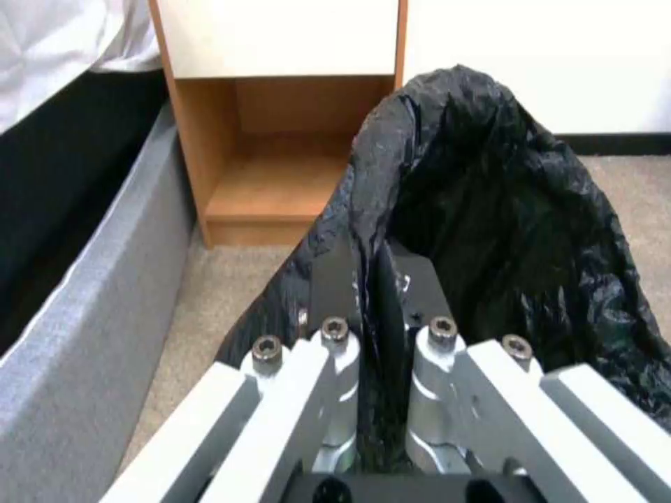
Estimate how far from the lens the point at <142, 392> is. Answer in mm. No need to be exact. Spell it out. Five hundred nine millimetres
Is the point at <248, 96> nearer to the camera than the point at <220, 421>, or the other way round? The point at <220, 421>
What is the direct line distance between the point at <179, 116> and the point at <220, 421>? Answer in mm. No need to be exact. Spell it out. Six hundred sixteen millimetres
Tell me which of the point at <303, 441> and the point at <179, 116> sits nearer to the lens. The point at <303, 441>
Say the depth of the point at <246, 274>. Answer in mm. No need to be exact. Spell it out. Six hundred eighty-seven millimetres
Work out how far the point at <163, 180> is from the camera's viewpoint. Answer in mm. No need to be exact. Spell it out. Five hundred ninety-six millimetres
